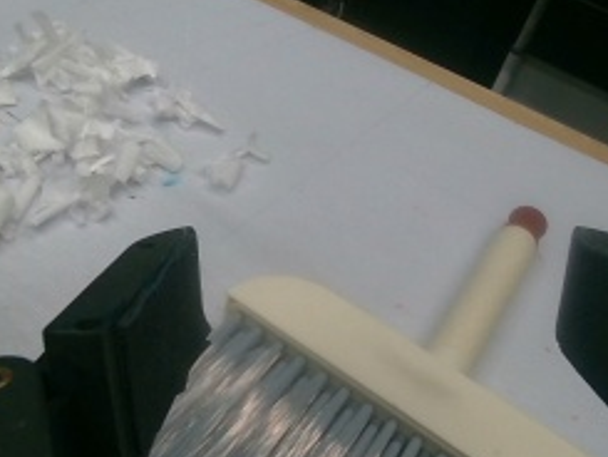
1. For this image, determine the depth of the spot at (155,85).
351 millimetres
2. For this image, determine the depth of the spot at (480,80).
1699 millimetres
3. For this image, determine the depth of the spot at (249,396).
185 millimetres
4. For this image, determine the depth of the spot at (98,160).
280 millimetres
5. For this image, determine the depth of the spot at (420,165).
351 millimetres
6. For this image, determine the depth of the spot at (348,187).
313 millimetres
